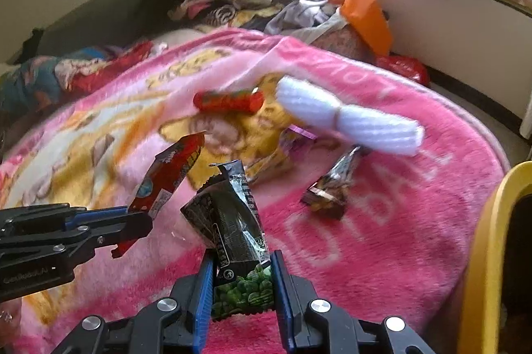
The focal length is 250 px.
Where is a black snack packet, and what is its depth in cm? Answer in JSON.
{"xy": [233, 213], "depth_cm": 11.2}
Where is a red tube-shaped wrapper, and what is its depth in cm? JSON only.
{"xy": [228, 100], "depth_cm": 29.0}
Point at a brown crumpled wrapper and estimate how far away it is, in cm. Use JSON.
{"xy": [331, 185], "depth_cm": 17.4}
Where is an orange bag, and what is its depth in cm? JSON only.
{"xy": [366, 21], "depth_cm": 99.3}
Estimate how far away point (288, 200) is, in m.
0.192
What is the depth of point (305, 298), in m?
0.084
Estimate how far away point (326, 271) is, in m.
0.151
